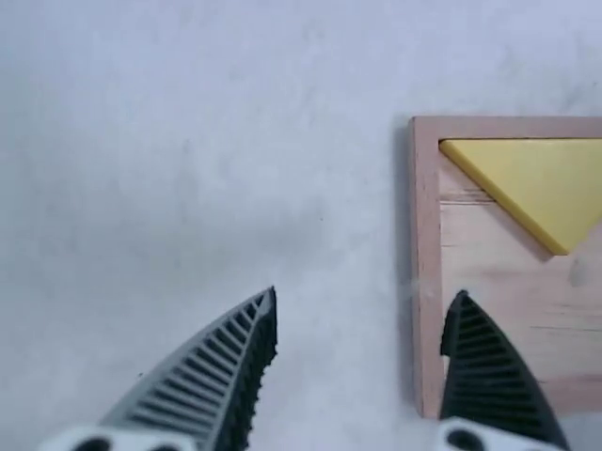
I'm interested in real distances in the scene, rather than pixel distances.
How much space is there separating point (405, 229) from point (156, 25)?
127mm

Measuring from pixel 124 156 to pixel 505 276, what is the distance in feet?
0.514

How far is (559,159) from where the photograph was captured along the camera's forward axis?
0.168 m

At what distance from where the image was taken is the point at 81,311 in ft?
0.541

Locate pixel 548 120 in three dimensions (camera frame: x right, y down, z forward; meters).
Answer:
(0.102, -0.040, 0.171)

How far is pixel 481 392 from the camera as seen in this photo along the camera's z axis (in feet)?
0.301

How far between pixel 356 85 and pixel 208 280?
0.319ft

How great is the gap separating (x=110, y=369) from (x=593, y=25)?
240 millimetres

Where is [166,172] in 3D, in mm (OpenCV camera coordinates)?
(-49, -19, 168)

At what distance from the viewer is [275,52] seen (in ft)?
0.562

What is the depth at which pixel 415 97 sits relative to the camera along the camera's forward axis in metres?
0.173

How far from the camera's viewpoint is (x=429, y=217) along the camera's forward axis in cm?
16.6

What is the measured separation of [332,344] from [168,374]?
85mm

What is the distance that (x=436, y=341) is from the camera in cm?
16.4

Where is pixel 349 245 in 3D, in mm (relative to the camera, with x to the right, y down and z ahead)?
(23, 10, 169)

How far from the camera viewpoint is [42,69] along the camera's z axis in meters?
0.167

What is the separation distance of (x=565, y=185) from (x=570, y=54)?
0.056 m

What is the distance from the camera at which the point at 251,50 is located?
0.171 metres
